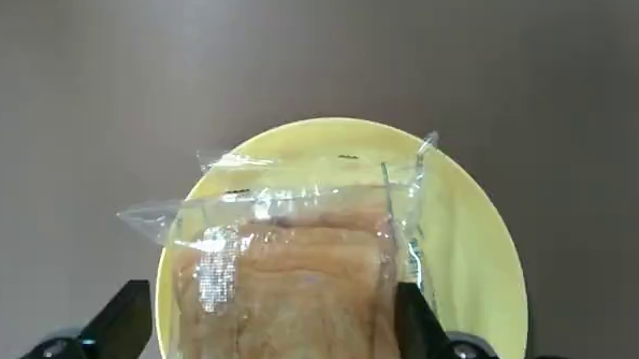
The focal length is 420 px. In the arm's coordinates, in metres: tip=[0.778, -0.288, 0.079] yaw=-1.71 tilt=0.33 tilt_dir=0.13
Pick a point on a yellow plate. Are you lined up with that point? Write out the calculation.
Yellow plate: pixel (470, 256)
Where the gripper would land: (275, 287)
Gap right in the image: about 0.091 m
Gap up in the image: about 0.008 m
Image right, in the arm's axes = (cos(yaw), sin(yaw)) = (cos(-1.71), sin(-1.71)) = (-0.139, -0.990)
Image up, in the arm's axes = (-sin(yaw), cos(yaw)) = (0.990, -0.139)
Move = gap right * image right + gap up * image up = 0.091 * (-0.139, -0.990) + 0.008 * (0.990, -0.139) = (-0.005, -0.091) m
Target = tip + move = (0.778, -0.288) + (-0.005, -0.091) = (0.773, -0.379) m
Distance to move = sqrt((-0.005)^2 + (-0.091)^2) = 0.091 m
Lined up (within 0.02 m)? 0.091 >= 0.02, so no
